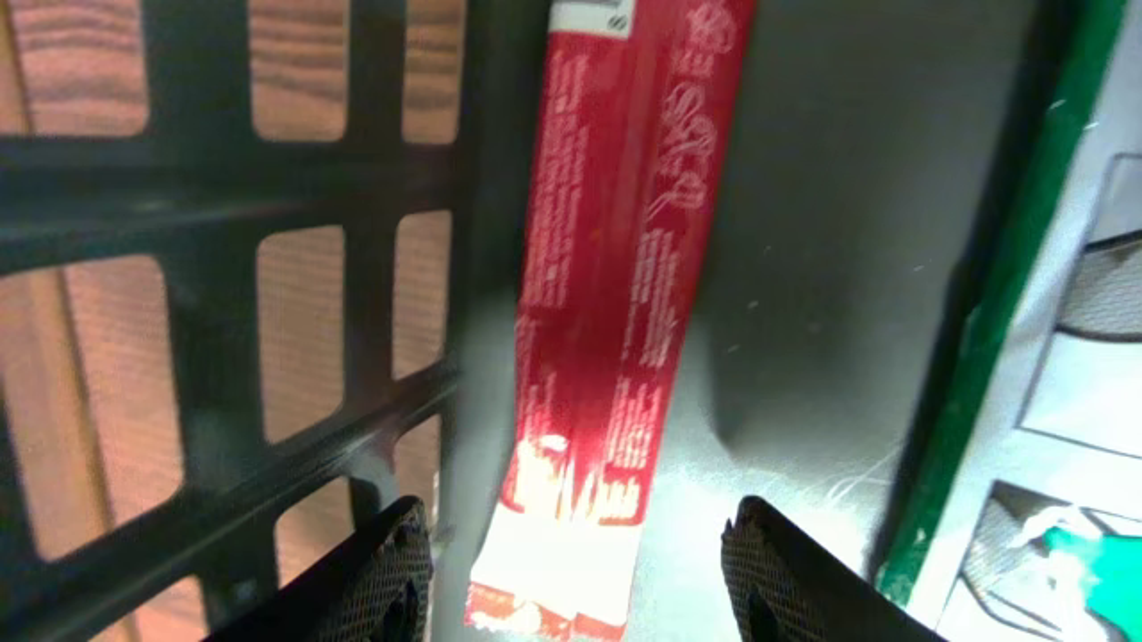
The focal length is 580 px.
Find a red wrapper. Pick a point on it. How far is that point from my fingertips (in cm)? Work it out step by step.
Where the fingertips would meet: at (569, 527), depth ~ 9.5 cm
Red wrapper: at (645, 54), depth ~ 9.2 cm
Forward = object depth - fingertip depth = 9.2 - 9.5 = -0.3 cm
Right of the fingertips ~ 1.2 cm
Down from the fingertips ~ -7.6 cm
Distance = sqrt(forward**2 + right**2 + down**2) = sqrt((-0.3)**2 + 1.2**2 + (-7.6)**2) = 7.7 cm
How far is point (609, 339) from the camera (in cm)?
10.5
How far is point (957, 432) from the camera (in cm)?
9.5
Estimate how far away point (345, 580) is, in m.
0.065
